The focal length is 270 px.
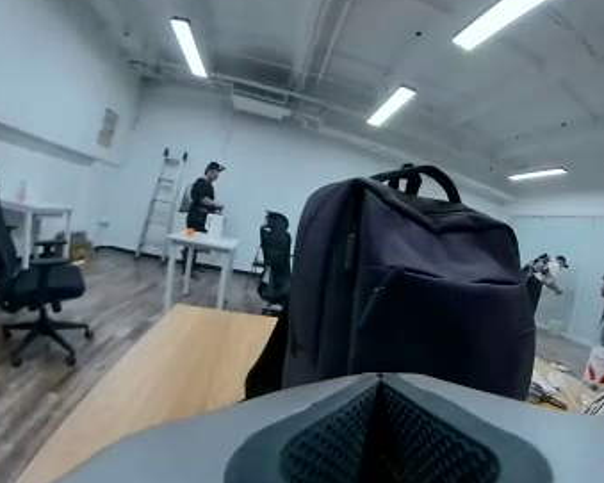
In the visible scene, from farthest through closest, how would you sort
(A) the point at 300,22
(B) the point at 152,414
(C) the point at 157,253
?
(C) the point at 157,253 → (A) the point at 300,22 → (B) the point at 152,414

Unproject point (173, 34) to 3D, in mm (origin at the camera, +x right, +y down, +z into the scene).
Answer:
(-1929, -2792, 3226)

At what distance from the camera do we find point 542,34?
1.693 metres

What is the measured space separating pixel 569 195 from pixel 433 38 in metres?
4.248

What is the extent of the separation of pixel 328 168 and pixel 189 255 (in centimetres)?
276.6

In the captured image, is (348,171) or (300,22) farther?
(348,171)

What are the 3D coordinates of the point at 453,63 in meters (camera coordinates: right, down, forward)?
(1.862, -2.420, 2.798)

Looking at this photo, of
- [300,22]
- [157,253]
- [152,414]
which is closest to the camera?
[152,414]

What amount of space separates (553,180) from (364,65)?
15.159 ft

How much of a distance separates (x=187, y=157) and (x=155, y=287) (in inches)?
91.93

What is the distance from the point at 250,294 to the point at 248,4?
140.32 inches

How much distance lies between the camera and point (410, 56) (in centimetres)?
299.5

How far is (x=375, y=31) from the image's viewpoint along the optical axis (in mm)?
2742

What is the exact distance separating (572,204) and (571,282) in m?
1.624

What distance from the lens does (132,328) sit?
7.064 feet

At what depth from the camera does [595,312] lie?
109.61 inches

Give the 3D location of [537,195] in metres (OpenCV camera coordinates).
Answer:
(5.044, -1.070, 4.398)

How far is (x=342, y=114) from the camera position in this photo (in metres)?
4.465

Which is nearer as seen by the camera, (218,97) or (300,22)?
(300,22)

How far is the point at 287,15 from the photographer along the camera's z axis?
8.961ft

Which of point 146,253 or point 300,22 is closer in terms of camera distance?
point 300,22

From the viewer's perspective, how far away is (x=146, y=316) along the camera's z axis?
2.434 meters

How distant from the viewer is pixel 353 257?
232 millimetres
